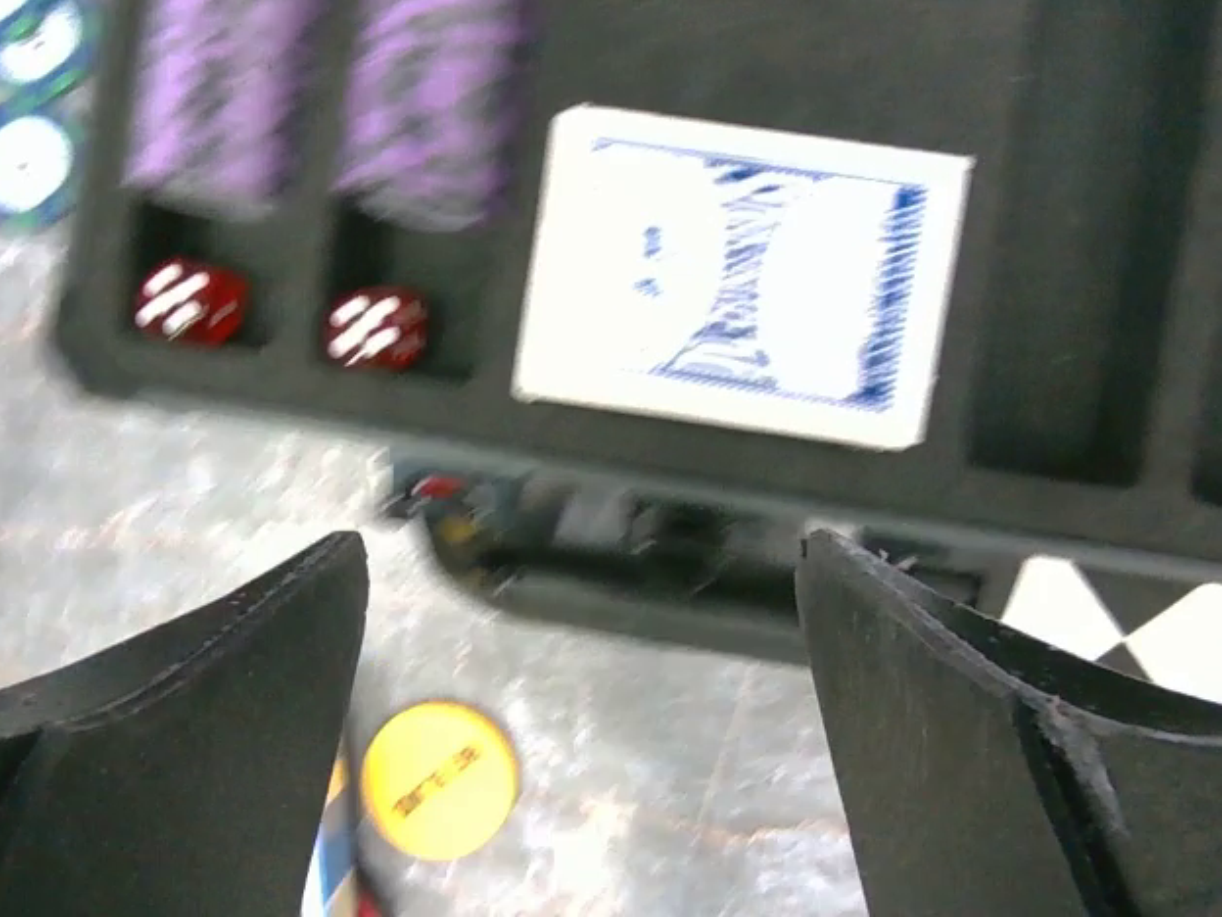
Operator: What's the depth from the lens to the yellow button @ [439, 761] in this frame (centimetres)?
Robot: 26.3 cm
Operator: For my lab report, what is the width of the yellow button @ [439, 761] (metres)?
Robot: 0.051 m
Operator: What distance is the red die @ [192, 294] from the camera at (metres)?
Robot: 0.213 m
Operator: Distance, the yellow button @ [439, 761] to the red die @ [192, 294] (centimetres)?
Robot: 15.5 cm
